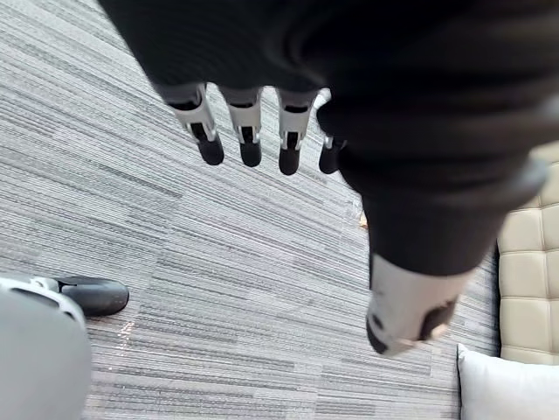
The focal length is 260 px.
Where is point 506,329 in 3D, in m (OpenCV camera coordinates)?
(0.874, 0.440, 1.056)

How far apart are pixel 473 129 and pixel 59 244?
62.6 cm

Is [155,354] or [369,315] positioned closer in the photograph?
[369,315]

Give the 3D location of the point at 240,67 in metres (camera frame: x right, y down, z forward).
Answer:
(-0.013, -0.041, 0.072)

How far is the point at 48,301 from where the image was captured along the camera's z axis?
0.850 ft

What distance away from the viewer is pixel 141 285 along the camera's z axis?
20.93 inches

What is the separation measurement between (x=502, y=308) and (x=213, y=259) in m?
1.195

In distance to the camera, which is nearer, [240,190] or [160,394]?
[160,394]

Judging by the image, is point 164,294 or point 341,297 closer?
point 164,294

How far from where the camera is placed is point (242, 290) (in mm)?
619

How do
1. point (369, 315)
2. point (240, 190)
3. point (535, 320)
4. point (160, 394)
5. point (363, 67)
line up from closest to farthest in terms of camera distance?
point (363, 67) → point (369, 315) → point (160, 394) → point (240, 190) → point (535, 320)

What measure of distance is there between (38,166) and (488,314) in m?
1.448

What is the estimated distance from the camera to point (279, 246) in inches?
26.75

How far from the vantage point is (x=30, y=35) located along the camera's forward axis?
509 millimetres

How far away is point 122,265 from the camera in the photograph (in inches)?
20.58

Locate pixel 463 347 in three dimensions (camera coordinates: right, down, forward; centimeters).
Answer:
(62.7, 45.8, 94.4)

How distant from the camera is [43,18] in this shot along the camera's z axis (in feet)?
1.718

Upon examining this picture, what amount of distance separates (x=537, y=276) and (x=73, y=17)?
5.443 ft

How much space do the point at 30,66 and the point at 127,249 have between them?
1.301ft

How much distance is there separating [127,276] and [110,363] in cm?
15.7

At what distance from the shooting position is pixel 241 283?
2.038 ft

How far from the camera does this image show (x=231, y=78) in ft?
0.252

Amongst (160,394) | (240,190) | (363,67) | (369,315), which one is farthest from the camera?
(240,190)
